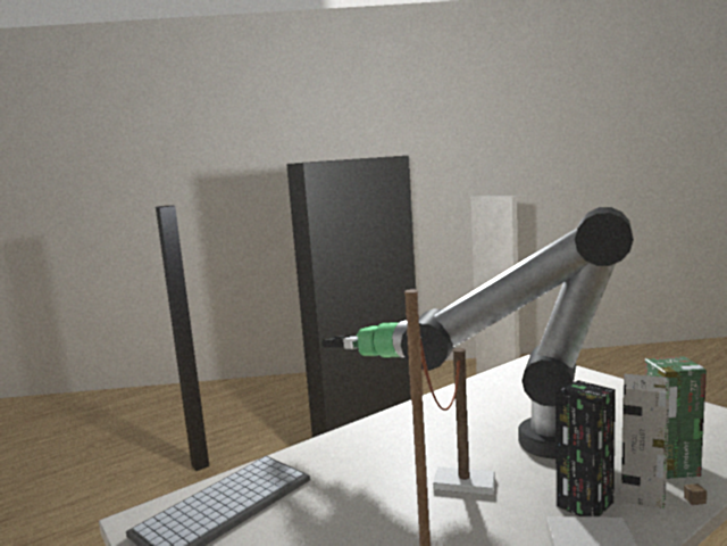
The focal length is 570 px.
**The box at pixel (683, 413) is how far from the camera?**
Depth: 0.991 metres.

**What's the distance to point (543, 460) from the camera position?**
Point (543, 460) sits about 1.105 metres away.

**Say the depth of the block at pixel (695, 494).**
About 0.933 metres.

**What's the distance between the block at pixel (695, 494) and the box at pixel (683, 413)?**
roughly 0.132 metres

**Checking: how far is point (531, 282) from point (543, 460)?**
Around 0.352 metres.

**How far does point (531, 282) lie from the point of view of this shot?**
Depth: 1.045 metres.

